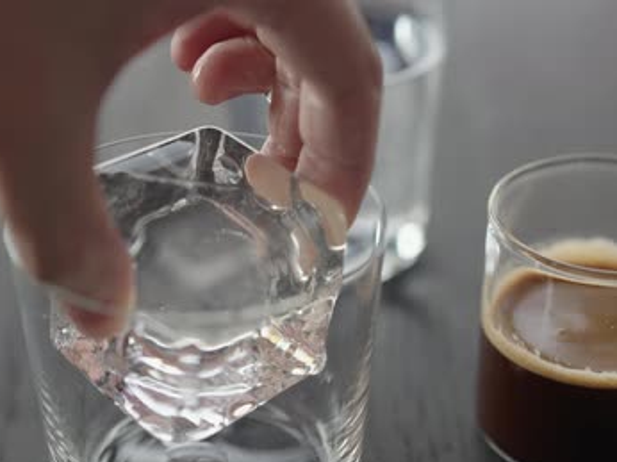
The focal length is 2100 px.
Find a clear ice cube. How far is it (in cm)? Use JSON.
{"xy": [213, 284], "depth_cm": 48.0}
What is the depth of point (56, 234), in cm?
40.4
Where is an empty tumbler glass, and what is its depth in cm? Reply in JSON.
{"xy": [241, 448], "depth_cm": 51.7}
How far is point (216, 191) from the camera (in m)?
0.499
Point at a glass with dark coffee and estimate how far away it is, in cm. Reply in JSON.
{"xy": [600, 320], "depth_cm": 50.5}
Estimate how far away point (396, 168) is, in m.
0.593
